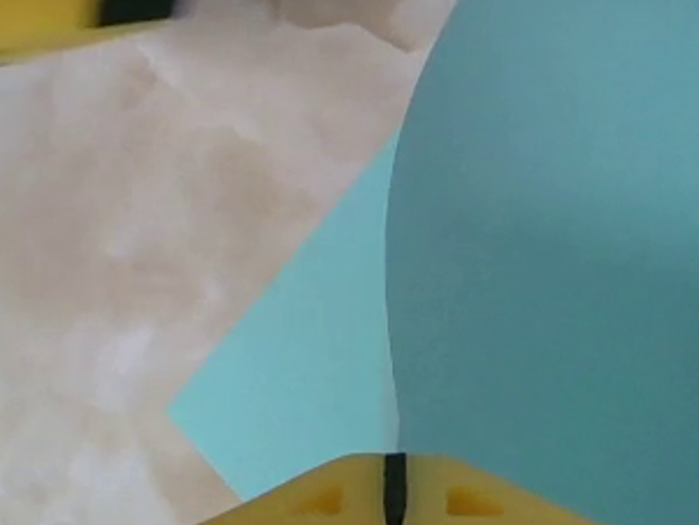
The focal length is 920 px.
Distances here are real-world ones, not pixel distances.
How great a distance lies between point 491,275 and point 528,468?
0.119ft

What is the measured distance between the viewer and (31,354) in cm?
21.4

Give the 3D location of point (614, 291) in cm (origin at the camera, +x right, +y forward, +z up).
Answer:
(4.9, 16.9, -0.5)

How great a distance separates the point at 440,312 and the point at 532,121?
0.140 ft

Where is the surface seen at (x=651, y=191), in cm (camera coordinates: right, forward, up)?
(5.7, 17.0, 1.3)

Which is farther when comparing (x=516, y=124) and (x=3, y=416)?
(x=3, y=416)

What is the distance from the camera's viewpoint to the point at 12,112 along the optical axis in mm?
235

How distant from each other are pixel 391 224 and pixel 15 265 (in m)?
0.09

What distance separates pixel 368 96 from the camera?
19.9 centimetres

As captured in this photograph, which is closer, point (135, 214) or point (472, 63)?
point (472, 63)

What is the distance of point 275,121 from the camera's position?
20.5cm

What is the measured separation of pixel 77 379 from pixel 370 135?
0.08 meters

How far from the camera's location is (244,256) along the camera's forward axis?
200 millimetres

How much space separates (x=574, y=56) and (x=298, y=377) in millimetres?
86

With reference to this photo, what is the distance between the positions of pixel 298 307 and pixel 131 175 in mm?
56

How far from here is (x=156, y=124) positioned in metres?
0.22

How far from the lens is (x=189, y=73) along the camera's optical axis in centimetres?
21.8

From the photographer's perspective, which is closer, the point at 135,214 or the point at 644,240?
the point at 644,240

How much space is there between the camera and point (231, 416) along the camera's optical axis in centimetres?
19.2

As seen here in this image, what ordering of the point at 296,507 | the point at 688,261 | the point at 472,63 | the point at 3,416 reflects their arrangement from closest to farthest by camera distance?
the point at 296,507 → the point at 688,261 → the point at 472,63 → the point at 3,416

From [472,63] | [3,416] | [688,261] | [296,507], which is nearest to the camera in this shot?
[296,507]

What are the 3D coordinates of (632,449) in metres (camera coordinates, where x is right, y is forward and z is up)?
(0.050, 0.162, -0.033)

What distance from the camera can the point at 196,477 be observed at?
0.19 metres
